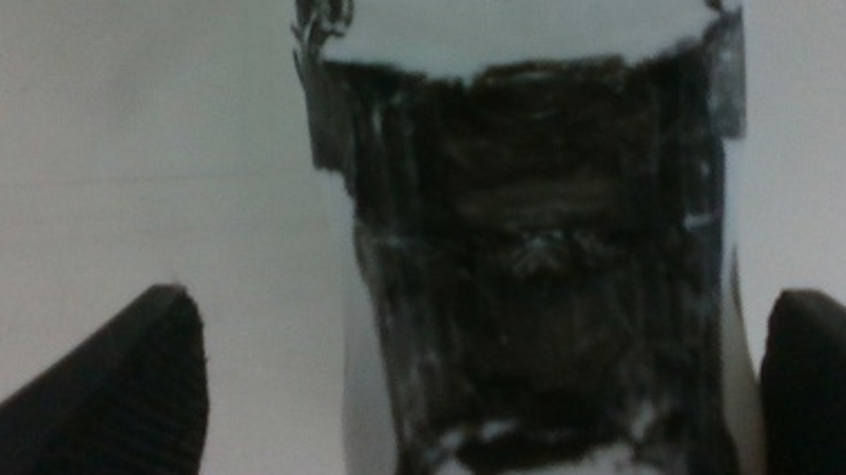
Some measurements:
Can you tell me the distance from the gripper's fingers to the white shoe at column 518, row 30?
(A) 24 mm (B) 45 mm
(B)
